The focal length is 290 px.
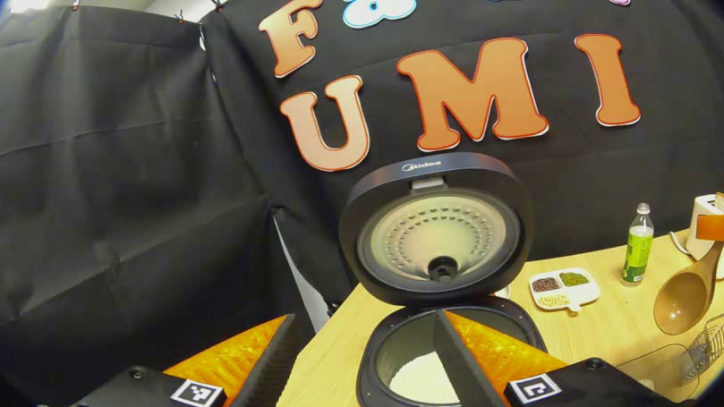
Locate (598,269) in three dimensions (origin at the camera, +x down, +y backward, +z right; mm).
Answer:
(192, -517, 594)

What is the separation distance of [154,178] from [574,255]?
1.225 meters

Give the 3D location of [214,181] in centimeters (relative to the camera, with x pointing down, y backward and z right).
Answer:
(-8.5, -88.0, -50.3)

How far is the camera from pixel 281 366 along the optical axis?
106 millimetres

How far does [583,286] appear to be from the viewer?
0.469 metres

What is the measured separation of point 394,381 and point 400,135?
0.671 metres

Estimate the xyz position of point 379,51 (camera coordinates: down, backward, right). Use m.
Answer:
(-0.494, -0.711, 0.053)

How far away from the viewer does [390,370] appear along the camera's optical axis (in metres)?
0.342

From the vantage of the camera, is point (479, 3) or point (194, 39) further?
point (194, 39)

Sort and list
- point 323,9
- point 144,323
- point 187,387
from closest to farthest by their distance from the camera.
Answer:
1. point 187,387
2. point 144,323
3. point 323,9

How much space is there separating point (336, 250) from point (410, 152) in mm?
570

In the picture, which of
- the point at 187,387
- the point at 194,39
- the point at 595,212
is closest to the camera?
the point at 187,387

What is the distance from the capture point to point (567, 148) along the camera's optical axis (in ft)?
1.901

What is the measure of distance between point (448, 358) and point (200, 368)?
10.7 centimetres

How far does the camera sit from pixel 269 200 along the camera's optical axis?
1080mm

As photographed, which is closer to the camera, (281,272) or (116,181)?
(116,181)

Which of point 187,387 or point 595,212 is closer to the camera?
point 187,387

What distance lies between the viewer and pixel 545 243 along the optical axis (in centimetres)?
67.5

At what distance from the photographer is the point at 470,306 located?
0.373 metres

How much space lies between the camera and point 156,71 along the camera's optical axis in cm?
70.3

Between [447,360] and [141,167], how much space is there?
86.8 cm

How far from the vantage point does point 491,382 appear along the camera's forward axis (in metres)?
0.073

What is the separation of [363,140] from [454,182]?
0.607 m
